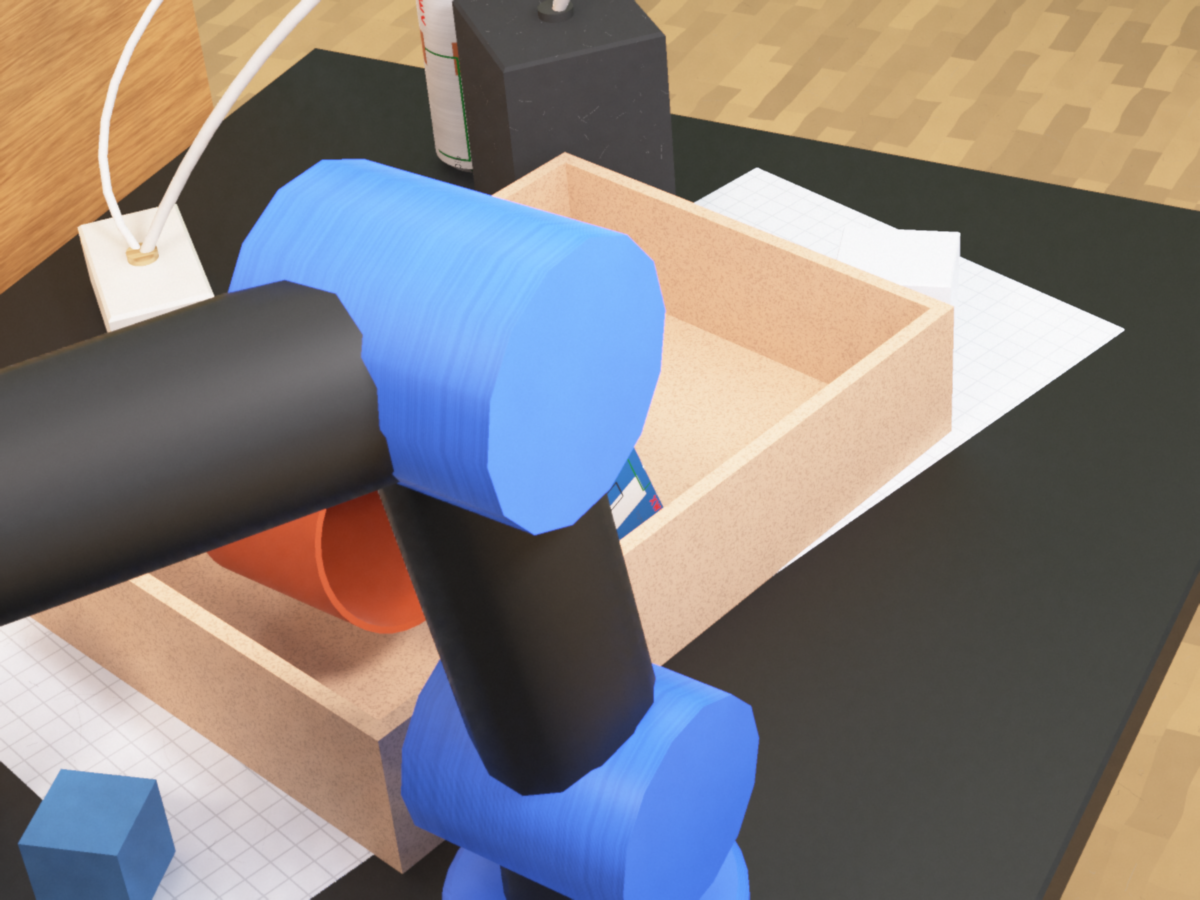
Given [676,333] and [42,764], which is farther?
[676,333]

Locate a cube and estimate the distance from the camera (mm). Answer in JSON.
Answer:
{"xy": [98, 838], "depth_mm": 889}

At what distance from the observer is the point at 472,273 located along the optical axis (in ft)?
2.04

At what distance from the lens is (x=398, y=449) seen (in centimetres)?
63.9

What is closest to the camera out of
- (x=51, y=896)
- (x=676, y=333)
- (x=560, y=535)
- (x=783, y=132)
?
(x=560, y=535)

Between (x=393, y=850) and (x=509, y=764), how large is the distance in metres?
0.16

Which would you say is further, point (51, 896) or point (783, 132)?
point (783, 132)

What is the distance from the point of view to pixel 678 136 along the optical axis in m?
1.40

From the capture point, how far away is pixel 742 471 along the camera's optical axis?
99.9cm

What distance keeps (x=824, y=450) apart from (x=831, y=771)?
16.7 cm

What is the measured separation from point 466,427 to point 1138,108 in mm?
2150

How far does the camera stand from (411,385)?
624 millimetres

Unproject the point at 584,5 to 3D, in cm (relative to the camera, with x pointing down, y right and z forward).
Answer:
(-24.9, -0.9, 125.9)

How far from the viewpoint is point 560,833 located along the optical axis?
77.8 cm

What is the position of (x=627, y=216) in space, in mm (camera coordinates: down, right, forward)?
(-126, 15, 1213)

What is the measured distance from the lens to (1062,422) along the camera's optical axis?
1130 millimetres

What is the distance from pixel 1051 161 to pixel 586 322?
1.99 m

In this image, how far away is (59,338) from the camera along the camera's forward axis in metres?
1.26
